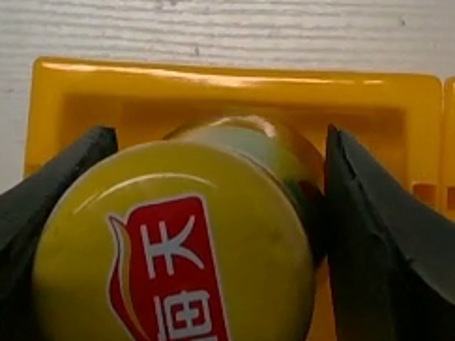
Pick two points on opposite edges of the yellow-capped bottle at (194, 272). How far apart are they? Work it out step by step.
Real size: about 3.6 cm
Opposite edges: (34, 268), (313, 276)
Size in the image = sqrt((313 - 34)^2 + (276 - 268)^2) = 279 px
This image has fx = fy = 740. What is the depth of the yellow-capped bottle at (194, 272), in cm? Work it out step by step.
Depth = focal length * real size / size in the image = 740 * 3.6 / 279 = 9.5 cm
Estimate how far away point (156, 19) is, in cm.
29.3
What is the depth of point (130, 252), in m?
0.093
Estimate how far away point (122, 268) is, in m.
0.092
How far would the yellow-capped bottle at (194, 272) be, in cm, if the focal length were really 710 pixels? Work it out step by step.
Depth = focal length * real size / size in the image = 710 * 3.6 / 279 = 9.2 cm
